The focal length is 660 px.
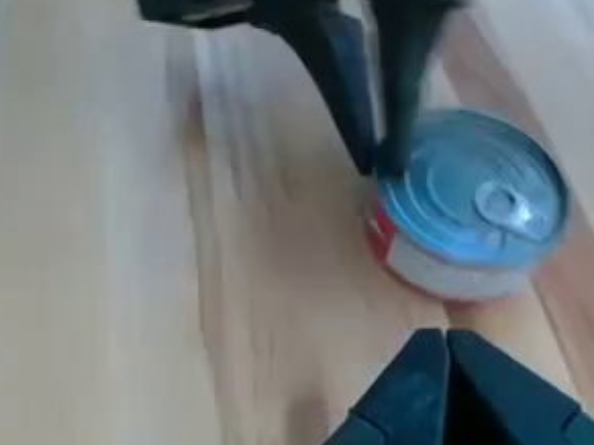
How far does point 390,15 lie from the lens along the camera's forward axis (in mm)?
256

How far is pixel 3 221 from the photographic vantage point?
0.923 feet

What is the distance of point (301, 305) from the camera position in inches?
10.56

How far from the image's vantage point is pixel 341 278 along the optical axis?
0.909 ft

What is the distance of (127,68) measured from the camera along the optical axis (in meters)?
0.340

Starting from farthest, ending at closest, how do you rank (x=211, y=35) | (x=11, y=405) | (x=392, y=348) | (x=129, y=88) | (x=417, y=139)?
(x=211, y=35) → (x=129, y=88) → (x=417, y=139) → (x=392, y=348) → (x=11, y=405)

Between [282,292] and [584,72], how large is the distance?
23.4 centimetres

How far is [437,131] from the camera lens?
288mm

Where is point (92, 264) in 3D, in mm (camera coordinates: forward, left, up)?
(273, 78, -17)

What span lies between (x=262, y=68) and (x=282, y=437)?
192 mm

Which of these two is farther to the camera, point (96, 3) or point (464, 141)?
point (96, 3)

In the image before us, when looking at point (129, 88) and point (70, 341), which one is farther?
point (129, 88)

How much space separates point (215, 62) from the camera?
1.144 ft

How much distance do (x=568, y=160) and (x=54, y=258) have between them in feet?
0.804

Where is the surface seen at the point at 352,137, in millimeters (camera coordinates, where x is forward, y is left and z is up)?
(281, -24, 36)

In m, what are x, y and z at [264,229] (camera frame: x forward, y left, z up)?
(0.289, 0.013, -0.003)

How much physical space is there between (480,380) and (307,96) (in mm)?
272

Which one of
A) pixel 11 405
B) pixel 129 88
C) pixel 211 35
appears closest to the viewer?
pixel 11 405

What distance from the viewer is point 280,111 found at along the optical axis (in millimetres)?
332

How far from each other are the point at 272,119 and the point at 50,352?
0.478 feet

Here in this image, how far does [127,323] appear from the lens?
0.848 feet

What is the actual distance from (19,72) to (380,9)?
17.8 centimetres

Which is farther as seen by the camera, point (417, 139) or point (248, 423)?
point (417, 139)
